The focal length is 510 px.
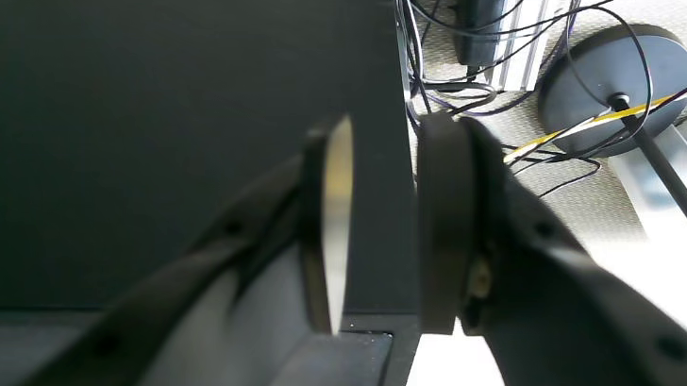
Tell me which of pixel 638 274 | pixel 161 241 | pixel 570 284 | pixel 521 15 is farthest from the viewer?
pixel 638 274

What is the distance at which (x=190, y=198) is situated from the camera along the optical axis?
0.922 ft

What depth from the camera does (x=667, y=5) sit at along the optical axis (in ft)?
2.053

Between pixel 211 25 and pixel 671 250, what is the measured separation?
0.682 metres

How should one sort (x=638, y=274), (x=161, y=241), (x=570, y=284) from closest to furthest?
(x=570, y=284), (x=161, y=241), (x=638, y=274)

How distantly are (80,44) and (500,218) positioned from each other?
0.382 metres

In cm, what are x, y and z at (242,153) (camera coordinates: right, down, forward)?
(-5.7, -2.3, 30.7)

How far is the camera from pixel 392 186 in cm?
29.1

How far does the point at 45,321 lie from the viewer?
0.763ft

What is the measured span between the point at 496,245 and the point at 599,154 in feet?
2.441

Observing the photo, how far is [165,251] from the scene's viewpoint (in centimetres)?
25.6

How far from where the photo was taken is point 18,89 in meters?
0.342

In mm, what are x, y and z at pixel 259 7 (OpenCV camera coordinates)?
(-70, -158, 440)

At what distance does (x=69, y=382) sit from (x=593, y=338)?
0.062 metres

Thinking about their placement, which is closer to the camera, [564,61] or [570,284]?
[570,284]

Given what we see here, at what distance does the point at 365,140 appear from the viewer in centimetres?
31.9

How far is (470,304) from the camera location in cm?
9.6

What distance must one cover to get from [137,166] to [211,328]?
24.6cm

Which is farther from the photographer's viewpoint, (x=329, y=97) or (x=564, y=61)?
(x=564, y=61)

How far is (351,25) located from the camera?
0.425 metres

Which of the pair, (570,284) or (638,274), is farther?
(638,274)

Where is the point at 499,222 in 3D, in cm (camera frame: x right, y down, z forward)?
(2.7, 0.5, 8.5)

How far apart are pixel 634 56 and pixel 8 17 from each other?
0.683 metres
